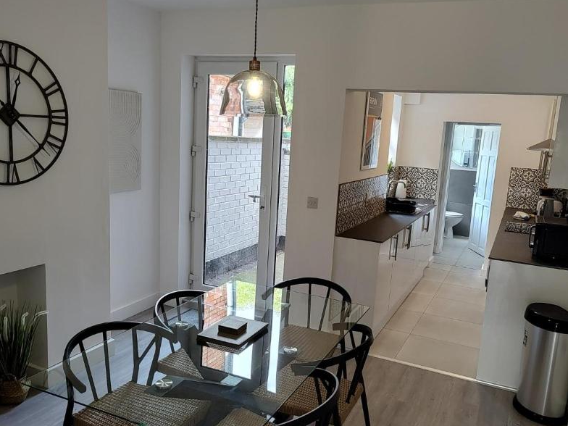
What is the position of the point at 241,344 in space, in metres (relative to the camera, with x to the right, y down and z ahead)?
(-0.20, 0.62, 2.37)

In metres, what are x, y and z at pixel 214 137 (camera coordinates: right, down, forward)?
(-0.64, -0.70, 4.65)

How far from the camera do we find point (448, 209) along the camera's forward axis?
8.53m

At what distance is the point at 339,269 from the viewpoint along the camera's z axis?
4143mm

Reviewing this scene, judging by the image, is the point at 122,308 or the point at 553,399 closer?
the point at 553,399

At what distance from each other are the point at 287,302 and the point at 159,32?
281cm

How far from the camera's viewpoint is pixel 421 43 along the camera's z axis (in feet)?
11.6

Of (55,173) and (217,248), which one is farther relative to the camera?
(217,248)

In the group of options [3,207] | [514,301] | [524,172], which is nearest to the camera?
[3,207]

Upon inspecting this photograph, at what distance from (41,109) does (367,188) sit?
2.96 m

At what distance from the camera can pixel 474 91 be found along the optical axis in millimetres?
3407

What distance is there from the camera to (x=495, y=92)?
11.2 ft

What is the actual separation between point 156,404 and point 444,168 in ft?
19.2

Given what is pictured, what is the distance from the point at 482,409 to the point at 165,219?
312 cm

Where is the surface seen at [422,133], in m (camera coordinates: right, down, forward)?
(1.89, -1.08, 6.73)

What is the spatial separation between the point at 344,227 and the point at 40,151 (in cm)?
239

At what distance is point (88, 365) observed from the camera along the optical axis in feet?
7.39

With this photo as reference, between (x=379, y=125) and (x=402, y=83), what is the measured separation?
1.49m

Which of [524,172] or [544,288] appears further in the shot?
[524,172]

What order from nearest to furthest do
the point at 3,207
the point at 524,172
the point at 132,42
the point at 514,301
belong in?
the point at 3,207 < the point at 514,301 < the point at 132,42 < the point at 524,172

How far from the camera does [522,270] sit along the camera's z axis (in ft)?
11.2

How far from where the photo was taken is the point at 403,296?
523 cm

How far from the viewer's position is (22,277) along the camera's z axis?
3.33 meters
